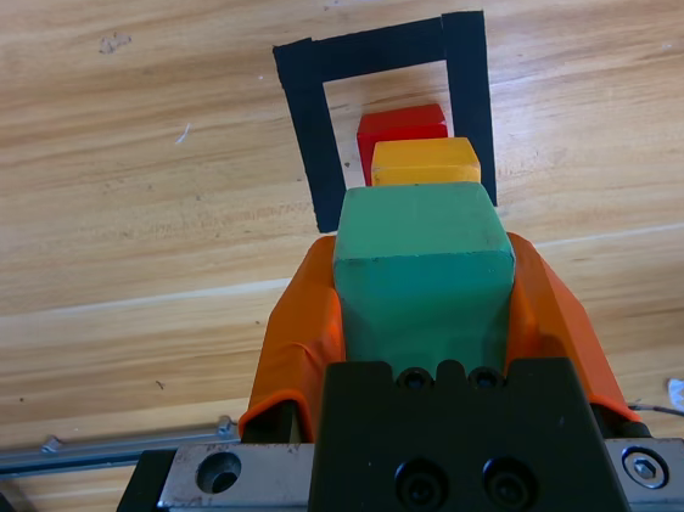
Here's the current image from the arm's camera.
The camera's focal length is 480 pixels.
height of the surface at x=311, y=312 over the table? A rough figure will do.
The surface at x=311, y=312 is 16 cm above the table.
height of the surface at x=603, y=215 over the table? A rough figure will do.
The surface at x=603, y=215 is 0 cm above the table.
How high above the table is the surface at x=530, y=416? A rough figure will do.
The surface at x=530, y=416 is 19 cm above the table.
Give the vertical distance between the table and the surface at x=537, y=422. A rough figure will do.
The surface at x=537, y=422 is 20 cm above the table.
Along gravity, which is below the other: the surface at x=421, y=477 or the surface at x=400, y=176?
The one that's lower is the surface at x=400, y=176.
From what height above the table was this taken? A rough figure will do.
The camera is 25 cm above the table.
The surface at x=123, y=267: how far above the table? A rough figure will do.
Relative to the table, the height of the surface at x=123, y=267 is 0 cm.
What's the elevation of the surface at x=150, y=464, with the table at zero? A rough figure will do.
Measured up from the table, the surface at x=150, y=464 is at 19 cm.
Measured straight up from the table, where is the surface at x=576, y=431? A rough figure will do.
Measured up from the table, the surface at x=576, y=431 is at 20 cm.
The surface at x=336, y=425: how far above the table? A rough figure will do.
The surface at x=336, y=425 is 20 cm above the table.
